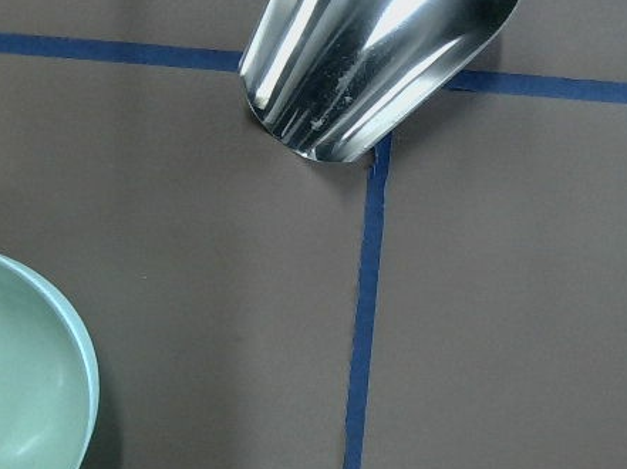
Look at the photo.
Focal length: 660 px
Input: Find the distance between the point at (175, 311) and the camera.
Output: about 33.8 cm
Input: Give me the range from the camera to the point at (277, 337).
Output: about 33.8 cm
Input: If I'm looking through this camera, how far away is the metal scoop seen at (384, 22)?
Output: about 30.8 cm
